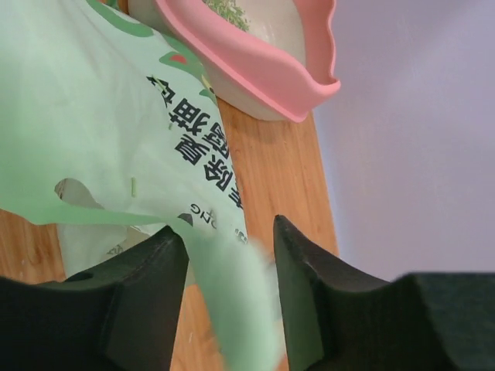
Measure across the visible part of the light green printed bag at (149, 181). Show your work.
Real size ~ 13.7 cm
Edge pixels: (27, 220), (229, 156)
Size in the image = sqrt((229 - 27)**2 + (220 - 156)**2) = 212 px
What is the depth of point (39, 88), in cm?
12.5
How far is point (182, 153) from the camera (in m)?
0.210
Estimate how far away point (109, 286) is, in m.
0.061
